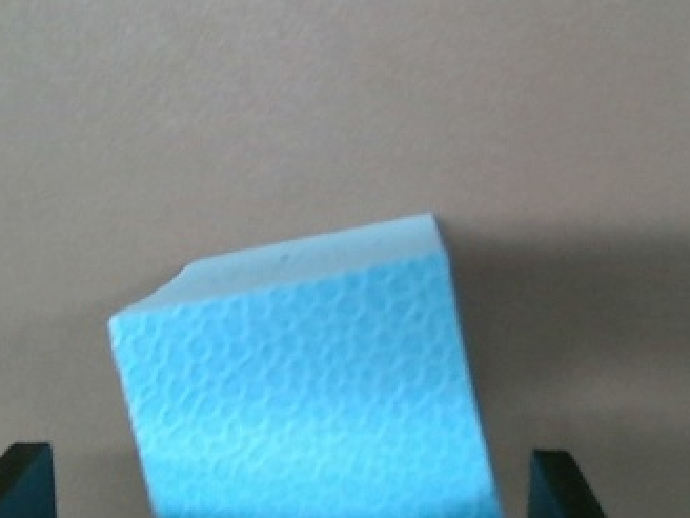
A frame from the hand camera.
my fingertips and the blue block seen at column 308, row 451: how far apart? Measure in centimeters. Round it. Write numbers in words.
Three centimetres
